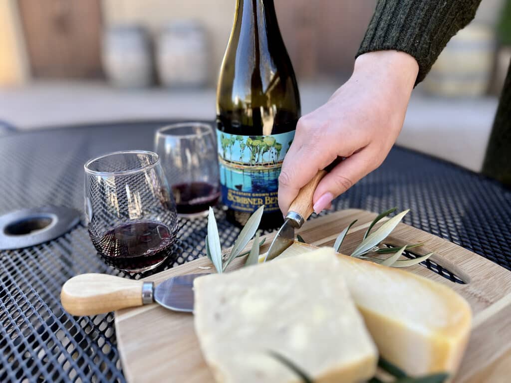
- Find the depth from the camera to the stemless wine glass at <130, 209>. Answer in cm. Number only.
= 45.5
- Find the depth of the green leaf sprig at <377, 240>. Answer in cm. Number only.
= 44.9
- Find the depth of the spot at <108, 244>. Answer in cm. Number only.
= 44.4
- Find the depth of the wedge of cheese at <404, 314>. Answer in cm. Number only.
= 34.9
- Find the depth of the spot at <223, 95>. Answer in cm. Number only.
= 56.4
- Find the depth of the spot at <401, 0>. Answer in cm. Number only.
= 50.9
